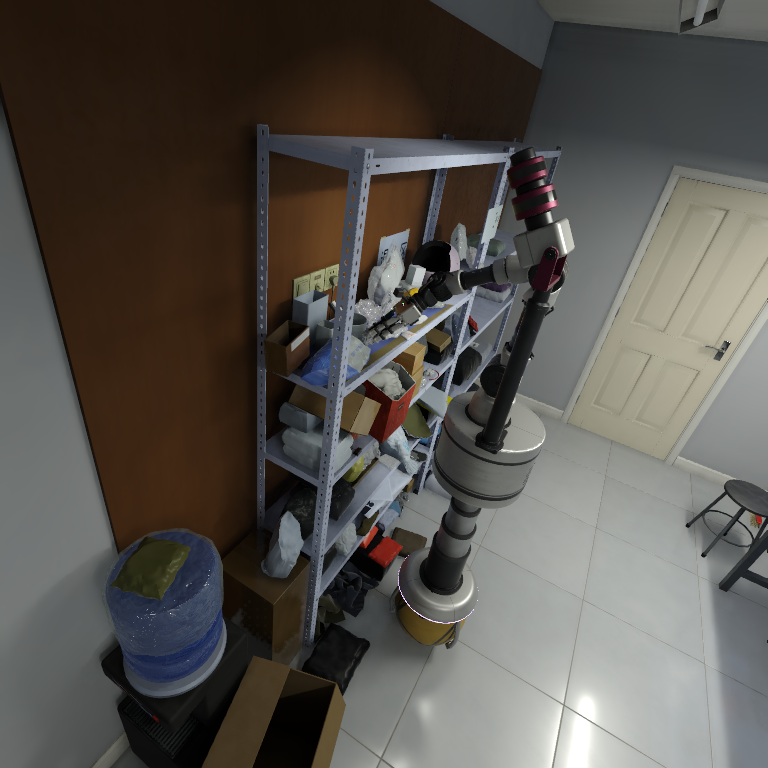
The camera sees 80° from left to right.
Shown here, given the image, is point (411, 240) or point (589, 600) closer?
point (411, 240)

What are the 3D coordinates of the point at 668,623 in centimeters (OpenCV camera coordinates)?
(153.0, 128.8, 243.5)

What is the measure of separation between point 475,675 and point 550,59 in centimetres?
363.2

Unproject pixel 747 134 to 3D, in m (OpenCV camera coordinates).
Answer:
(2.136, -1.466, 2.660)

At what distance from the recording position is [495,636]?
223.1cm

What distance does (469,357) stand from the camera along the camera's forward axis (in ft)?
10.207

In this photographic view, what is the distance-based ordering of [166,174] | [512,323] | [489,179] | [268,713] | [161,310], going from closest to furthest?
[166,174]
[161,310]
[268,713]
[489,179]
[512,323]

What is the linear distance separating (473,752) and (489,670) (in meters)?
0.342

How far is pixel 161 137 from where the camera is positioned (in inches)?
36.18

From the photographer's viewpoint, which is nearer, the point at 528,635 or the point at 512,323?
the point at 528,635

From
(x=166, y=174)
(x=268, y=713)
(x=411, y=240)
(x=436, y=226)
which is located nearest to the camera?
(x=166, y=174)

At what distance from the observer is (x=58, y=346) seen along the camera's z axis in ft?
2.978

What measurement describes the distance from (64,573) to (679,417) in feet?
12.710

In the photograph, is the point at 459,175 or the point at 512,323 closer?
the point at 459,175

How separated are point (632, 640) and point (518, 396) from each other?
210.8cm

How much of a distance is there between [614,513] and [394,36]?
3.003 metres

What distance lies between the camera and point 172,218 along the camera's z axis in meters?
1.010

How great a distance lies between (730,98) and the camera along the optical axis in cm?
263.3

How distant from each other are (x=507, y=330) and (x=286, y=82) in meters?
3.026

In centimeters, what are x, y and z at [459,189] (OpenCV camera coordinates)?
(41.5, -107.0, 249.1)

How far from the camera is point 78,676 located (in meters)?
1.316

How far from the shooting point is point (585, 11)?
2.517 metres

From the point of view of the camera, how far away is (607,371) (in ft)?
11.831
